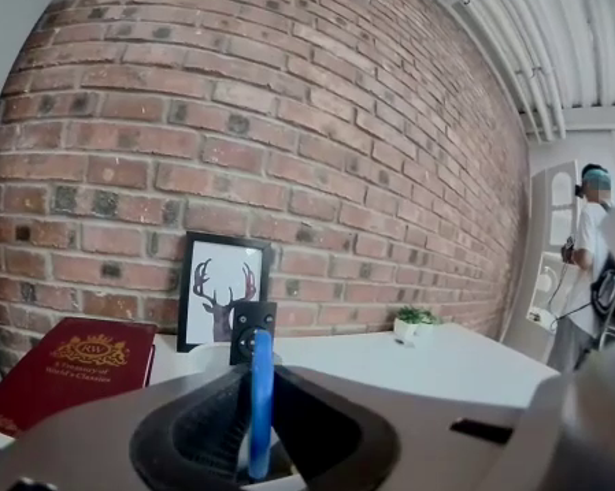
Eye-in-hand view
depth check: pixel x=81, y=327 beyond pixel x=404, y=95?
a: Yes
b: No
b
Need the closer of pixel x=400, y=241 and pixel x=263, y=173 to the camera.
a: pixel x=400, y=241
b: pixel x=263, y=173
b
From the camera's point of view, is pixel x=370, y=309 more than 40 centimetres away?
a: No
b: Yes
b
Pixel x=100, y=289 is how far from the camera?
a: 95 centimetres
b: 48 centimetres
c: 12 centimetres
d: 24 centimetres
d
